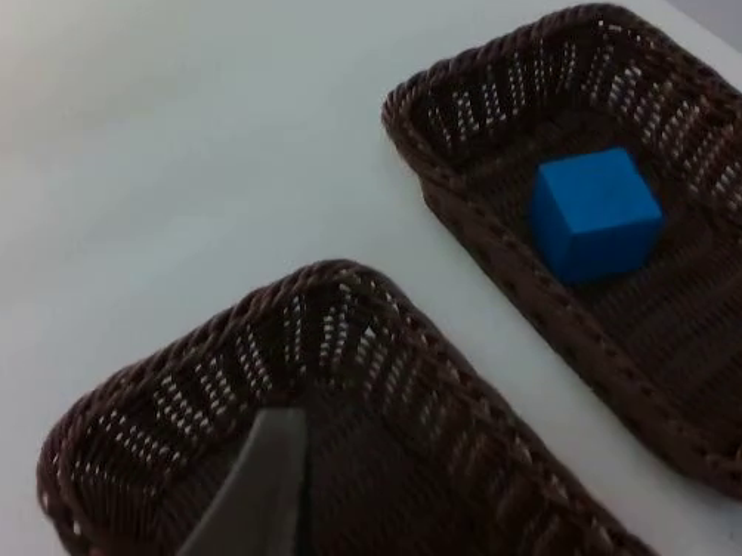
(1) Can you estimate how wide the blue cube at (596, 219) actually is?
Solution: I'd put it at 2.6 inches.
